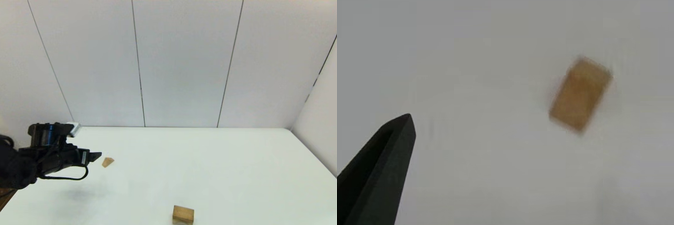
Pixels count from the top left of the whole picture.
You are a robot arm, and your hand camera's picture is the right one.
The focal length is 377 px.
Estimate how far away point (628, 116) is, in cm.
24.5
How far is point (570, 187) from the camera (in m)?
0.236
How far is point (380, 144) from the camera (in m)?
0.102
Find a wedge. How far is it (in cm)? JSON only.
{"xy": [580, 94], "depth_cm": 22.9}
